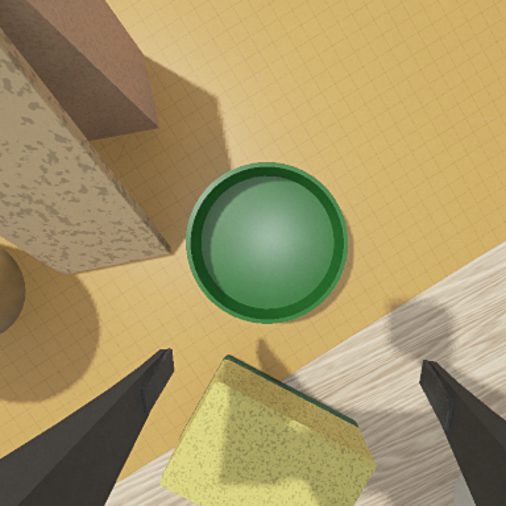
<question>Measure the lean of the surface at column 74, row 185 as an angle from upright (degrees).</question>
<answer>33 deg</answer>
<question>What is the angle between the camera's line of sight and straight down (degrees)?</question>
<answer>5 deg</answer>
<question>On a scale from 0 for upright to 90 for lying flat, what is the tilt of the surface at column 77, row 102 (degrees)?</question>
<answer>0 deg</answer>
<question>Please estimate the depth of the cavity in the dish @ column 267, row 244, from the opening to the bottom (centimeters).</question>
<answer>1.7 cm</answer>
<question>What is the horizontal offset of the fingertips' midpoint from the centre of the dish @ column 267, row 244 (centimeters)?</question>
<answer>4.1 cm</answer>
